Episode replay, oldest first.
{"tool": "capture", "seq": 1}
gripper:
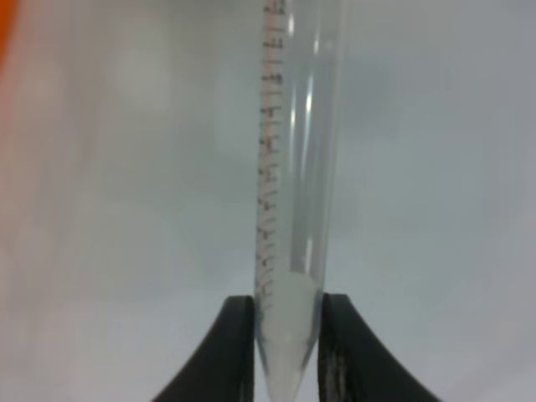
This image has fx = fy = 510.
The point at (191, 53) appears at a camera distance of 19.6cm.
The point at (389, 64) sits 19.8cm from the camera.
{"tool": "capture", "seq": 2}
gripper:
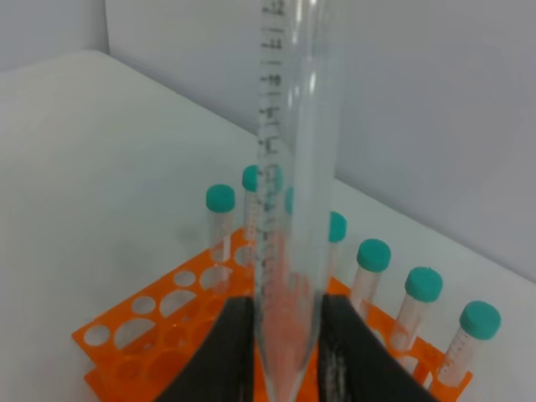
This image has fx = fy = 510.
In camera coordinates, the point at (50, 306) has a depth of 41.5cm.
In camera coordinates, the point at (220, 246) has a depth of 40.8cm.
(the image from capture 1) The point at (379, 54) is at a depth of 19.8cm.
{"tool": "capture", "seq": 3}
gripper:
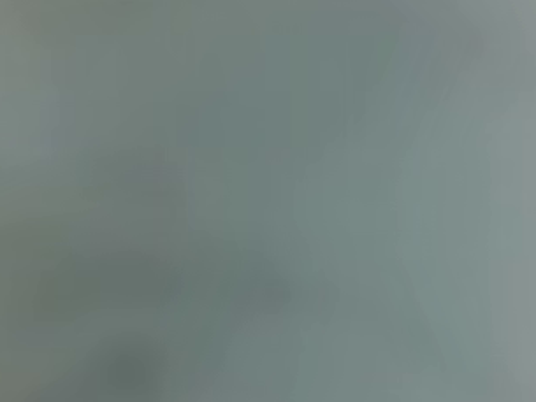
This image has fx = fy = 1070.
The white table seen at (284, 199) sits 31.6cm from the camera.
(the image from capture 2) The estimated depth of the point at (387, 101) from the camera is 50.9cm.
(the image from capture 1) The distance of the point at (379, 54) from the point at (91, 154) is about 11.7cm.
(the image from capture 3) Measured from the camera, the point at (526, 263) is 31.1cm away.
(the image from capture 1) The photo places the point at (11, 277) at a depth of 19.6cm.
